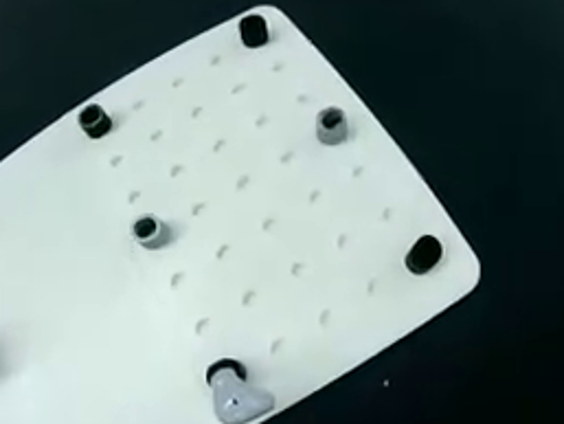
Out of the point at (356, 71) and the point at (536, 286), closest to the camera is the point at (536, 286).
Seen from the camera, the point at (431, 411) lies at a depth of 15.2 cm.
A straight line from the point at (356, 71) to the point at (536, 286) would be 12.0 cm long.
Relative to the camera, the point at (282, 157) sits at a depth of 18.1 cm.
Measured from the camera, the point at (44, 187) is 18.5 cm away.
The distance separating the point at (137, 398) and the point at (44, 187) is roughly 10.0 cm.
